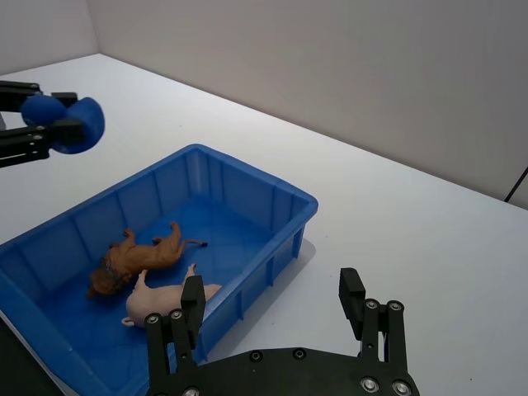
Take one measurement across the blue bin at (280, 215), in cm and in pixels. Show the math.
True size ~ 25.4 cm
Edges: (27, 343), (309, 194)
Apparent size = sqrt((309 - 27)**2 + (343 - 194)**2) = 319 px
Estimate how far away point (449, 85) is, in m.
0.431
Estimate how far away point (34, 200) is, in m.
0.415
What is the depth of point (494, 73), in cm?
39.6
